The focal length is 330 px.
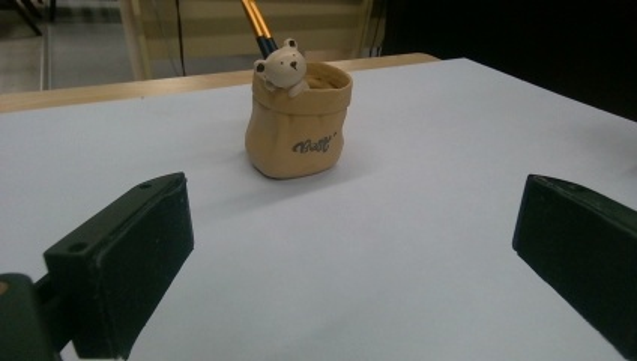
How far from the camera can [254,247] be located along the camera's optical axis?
21.0 centimetres

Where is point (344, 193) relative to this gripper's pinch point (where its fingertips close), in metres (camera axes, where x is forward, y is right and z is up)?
(0.152, 0.012, -0.003)

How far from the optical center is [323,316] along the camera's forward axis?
6.98 inches

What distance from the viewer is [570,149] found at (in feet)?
1.254

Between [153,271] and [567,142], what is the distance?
1.556 ft

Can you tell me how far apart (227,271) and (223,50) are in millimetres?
1558

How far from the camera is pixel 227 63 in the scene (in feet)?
7.195

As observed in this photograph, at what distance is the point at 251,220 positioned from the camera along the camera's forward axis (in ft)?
0.751

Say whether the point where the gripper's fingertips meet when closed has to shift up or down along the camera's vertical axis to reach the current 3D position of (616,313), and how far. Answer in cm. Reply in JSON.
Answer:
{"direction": "down", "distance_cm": 2.0}

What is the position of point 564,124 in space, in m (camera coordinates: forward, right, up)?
(0.438, 0.333, 0.076)

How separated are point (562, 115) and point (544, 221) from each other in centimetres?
49.0

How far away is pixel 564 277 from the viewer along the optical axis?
7.8cm

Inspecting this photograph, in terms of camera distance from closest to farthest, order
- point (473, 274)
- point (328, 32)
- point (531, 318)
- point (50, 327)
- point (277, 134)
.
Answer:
point (50, 327), point (531, 318), point (473, 274), point (277, 134), point (328, 32)

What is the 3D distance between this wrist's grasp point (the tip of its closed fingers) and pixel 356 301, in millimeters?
98

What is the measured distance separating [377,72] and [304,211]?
0.354m

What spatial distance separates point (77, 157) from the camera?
26.1 cm

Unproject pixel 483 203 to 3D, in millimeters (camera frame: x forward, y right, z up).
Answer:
(277, 140, -20)

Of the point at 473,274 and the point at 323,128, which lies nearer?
the point at 473,274

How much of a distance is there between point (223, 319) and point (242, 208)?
3.38 inches

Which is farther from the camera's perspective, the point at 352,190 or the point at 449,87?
the point at 449,87

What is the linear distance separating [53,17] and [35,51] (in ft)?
3.126

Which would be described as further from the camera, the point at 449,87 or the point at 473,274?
the point at 449,87

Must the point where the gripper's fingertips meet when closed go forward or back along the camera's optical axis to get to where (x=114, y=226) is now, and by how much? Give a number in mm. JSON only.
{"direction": "back", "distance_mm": 51}

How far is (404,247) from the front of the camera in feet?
0.742

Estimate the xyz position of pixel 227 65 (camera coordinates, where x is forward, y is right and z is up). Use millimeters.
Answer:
(2208, -615, 781)

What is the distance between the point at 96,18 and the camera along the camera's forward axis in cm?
301.0

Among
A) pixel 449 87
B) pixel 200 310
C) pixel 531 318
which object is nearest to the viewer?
pixel 200 310
